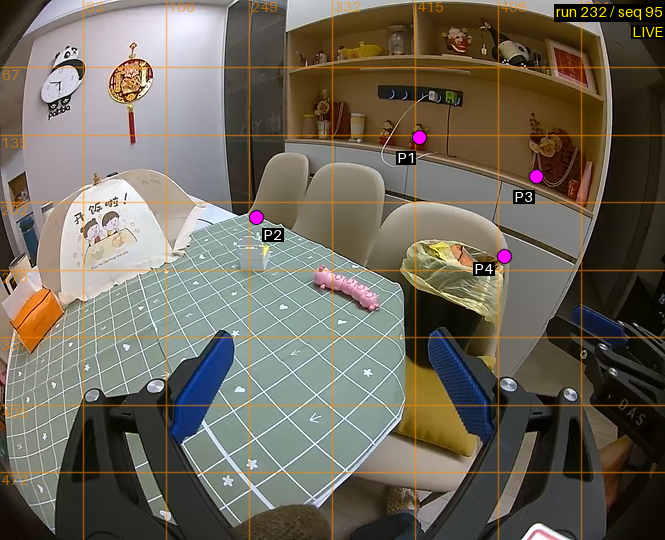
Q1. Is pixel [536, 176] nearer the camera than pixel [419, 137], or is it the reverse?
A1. Pixel [536, 176] is the nearer one.

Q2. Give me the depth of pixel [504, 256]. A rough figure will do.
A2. It's 0.56 m away.

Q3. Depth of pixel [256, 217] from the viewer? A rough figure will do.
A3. Pixel [256, 217] sits about 0.81 m away.

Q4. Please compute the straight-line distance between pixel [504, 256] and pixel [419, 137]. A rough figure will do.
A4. Around 0.85 m, point to point.

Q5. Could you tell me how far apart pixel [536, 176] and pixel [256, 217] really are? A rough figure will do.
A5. I'd say 1.23 m.

